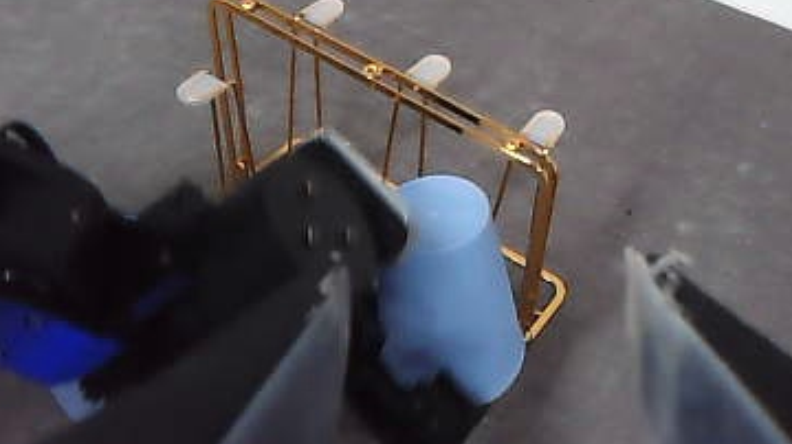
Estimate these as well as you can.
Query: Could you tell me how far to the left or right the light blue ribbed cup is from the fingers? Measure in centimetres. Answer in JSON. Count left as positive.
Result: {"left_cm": 3.2}
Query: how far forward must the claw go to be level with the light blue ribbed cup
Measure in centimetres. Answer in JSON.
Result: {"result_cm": 30.9}
